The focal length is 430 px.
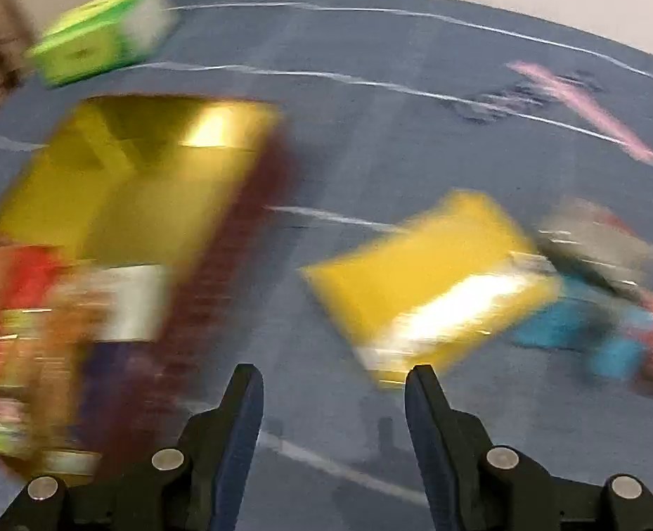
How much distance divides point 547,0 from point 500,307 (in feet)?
1.088

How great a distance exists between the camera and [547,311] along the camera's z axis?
190 millimetres

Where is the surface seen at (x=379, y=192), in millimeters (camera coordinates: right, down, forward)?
(31, -43, 250)

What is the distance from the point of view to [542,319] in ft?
0.623

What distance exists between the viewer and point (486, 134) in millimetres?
264

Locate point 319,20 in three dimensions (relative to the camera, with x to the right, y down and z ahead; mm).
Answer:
(-7, -235, 368)

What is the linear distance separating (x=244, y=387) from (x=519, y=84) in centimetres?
30.2

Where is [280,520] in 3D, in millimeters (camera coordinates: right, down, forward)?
(-20, 112, 166)

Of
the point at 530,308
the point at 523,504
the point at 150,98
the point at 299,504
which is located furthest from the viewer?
the point at 150,98

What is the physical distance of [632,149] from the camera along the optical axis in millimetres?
243

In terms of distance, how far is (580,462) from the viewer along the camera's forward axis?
15.8cm

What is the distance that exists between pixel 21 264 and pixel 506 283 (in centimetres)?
27.2

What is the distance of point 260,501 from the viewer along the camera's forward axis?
0.172 m

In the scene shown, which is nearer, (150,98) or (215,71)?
(150,98)

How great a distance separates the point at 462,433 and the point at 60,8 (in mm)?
897

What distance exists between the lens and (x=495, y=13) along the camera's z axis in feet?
1.142

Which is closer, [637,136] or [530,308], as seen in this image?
[530,308]

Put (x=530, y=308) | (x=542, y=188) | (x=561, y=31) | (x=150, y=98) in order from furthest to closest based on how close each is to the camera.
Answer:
(x=561, y=31), (x=150, y=98), (x=542, y=188), (x=530, y=308)

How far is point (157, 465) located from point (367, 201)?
198 mm

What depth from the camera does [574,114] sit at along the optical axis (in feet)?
0.871

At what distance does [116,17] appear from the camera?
33.5cm

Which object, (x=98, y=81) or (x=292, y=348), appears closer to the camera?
(x=292, y=348)

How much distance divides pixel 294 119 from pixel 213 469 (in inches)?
10.28
